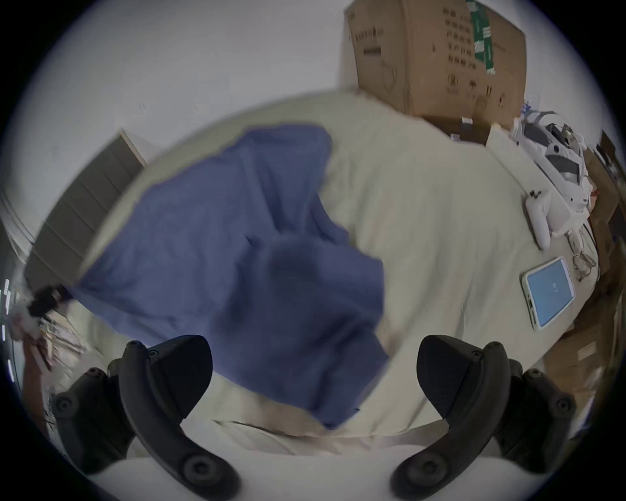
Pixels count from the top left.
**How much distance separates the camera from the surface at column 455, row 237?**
177 mm.

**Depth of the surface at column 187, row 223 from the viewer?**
297 mm.

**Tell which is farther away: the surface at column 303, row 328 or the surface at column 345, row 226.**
The surface at column 345, row 226.

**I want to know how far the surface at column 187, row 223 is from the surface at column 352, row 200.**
298 mm.

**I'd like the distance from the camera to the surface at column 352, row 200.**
236 mm.

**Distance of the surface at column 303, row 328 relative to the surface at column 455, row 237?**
199 mm.

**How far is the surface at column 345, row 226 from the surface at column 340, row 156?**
165 mm.

